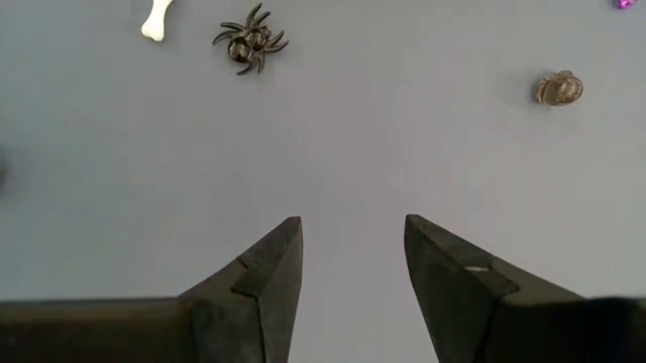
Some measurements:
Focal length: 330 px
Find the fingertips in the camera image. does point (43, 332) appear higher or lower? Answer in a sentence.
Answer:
In the camera image, point (43, 332) appears lower than the fingertips.
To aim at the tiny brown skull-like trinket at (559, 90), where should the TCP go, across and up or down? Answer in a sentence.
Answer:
Go 0.124 metres to the right and 0.039 metres up.
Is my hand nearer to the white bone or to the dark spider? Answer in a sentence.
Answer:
I'd say the dark spider.
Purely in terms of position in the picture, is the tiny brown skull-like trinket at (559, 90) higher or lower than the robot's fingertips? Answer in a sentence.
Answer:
The tiny brown skull-like trinket at (559, 90) is higher in the picture.
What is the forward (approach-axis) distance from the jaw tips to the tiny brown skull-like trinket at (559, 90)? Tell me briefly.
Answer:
0.095 metres in the pointing direction.
